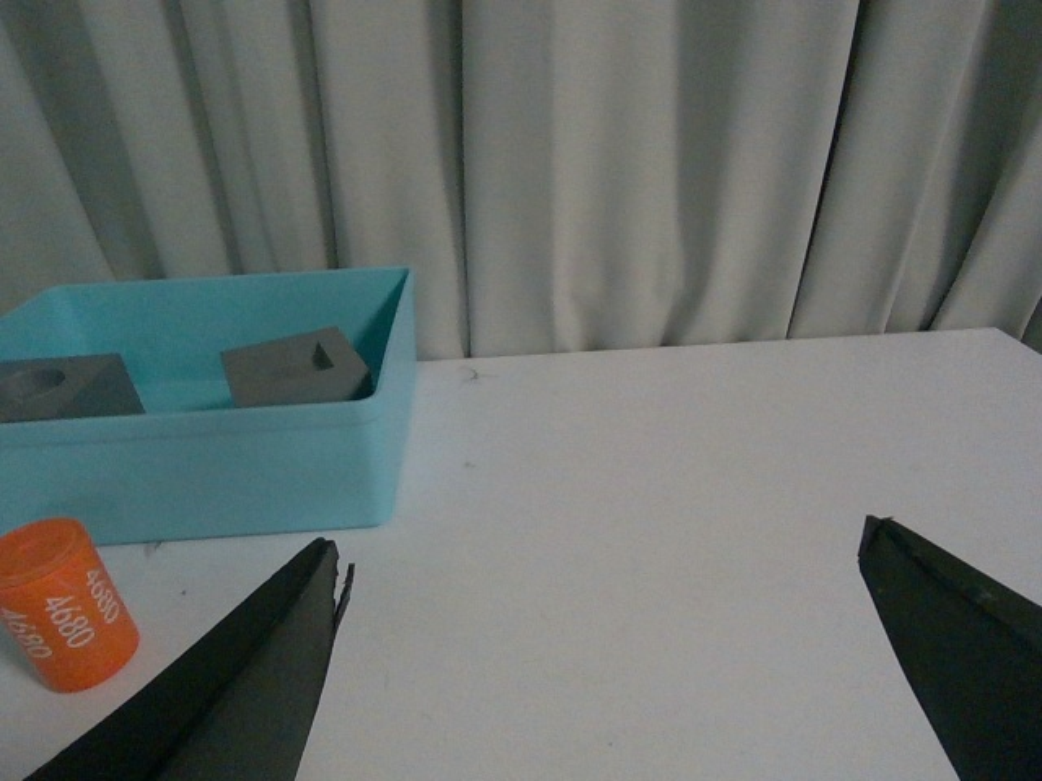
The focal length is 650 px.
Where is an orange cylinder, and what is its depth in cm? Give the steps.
Pixel: (62, 610)
Edges: (18, 529), (98, 682)
Size in pixels = √((98 − 18)² + (682 − 529)²) = 173 px
Actual size ≈ 8.9 cm
Distance = focal length × actual size / size in pixels = 650 × 8.9 / 173 = 33.4 cm
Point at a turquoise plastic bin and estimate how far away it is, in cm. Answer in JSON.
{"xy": [77, 475], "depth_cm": 38.9}
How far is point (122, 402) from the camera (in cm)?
47.8
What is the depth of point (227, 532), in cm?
42.6
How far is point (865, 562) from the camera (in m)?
0.10
